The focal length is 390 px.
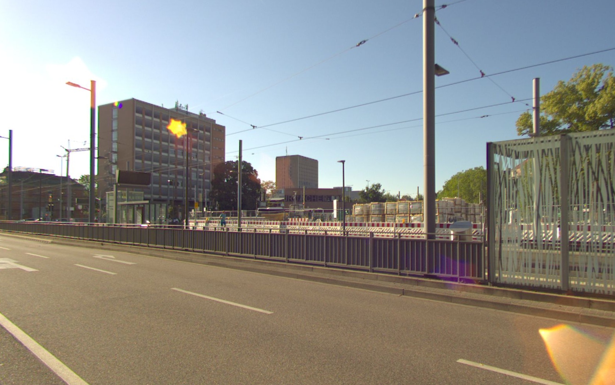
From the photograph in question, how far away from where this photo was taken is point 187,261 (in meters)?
13.3

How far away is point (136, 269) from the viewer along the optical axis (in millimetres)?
11363

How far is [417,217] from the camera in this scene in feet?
78.9

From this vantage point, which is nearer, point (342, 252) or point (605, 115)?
point (342, 252)

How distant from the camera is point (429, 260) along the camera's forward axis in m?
8.13

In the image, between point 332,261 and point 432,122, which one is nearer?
point 432,122

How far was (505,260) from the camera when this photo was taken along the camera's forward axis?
712cm

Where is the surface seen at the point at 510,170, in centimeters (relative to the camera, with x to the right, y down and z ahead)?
(376, -40, 713)

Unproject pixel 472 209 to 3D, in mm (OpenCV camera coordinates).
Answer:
(11994, 1231, 28006)

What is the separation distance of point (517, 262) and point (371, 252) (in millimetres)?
3130

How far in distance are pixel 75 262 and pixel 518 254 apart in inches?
515

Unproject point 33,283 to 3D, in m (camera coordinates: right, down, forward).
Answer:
(-6.03, 1.95, 8.57)

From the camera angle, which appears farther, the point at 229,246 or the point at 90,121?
the point at 90,121

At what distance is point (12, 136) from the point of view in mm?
35745

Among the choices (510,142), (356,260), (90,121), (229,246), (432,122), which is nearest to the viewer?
(510,142)

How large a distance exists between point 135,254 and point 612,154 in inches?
618

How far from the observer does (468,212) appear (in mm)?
26718

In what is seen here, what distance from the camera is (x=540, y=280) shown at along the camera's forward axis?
6.80 meters

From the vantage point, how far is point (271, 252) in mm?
11364

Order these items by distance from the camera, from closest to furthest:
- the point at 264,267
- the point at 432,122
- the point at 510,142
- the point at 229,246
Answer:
1. the point at 510,142
2. the point at 432,122
3. the point at 264,267
4. the point at 229,246

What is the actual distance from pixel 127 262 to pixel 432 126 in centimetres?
1075

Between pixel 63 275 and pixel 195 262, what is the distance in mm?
3925

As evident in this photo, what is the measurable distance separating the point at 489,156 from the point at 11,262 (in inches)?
571
